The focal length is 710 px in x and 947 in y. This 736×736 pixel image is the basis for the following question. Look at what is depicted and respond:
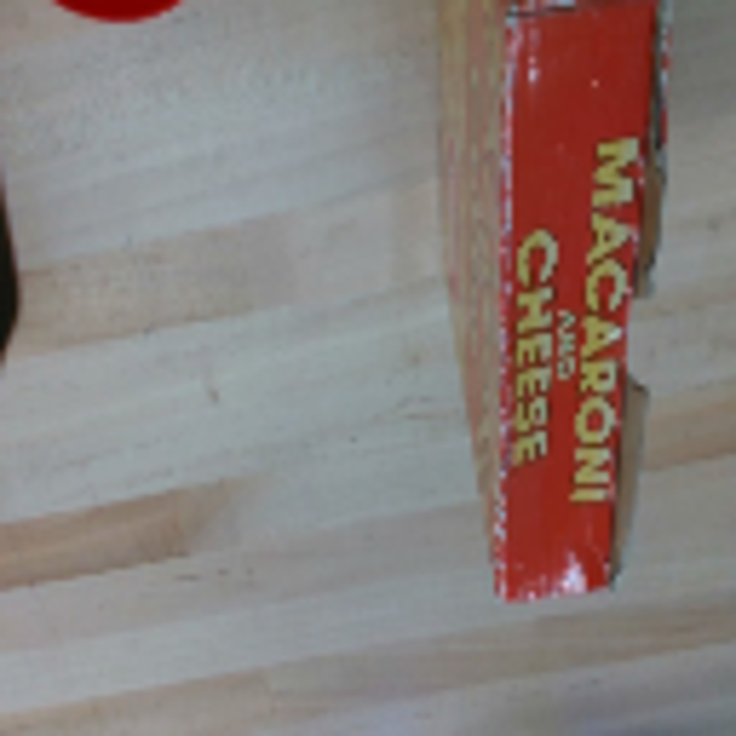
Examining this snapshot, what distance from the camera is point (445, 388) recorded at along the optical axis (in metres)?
0.361

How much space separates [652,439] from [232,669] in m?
0.263

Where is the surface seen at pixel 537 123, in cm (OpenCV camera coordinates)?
(3.4, -3.7, 14.6)

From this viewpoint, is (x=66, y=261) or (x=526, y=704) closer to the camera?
(x=66, y=261)

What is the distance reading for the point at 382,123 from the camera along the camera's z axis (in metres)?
0.313

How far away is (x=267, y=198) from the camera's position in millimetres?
323

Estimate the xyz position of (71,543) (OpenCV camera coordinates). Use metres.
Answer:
(-0.163, 0.073, 0.394)

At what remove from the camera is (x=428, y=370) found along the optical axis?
35.7 cm

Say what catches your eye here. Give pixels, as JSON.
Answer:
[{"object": "crimson dish", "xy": [112, 8]}]

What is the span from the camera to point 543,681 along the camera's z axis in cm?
44.4

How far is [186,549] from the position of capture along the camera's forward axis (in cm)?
39.7

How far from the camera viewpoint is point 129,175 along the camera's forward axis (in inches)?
12.57

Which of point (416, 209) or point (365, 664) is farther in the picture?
point (365, 664)

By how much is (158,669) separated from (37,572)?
0.083 metres

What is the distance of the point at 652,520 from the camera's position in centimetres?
39.9

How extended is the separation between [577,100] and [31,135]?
254 mm

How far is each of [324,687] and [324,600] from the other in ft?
0.189

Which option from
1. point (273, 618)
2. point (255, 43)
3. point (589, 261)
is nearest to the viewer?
point (589, 261)
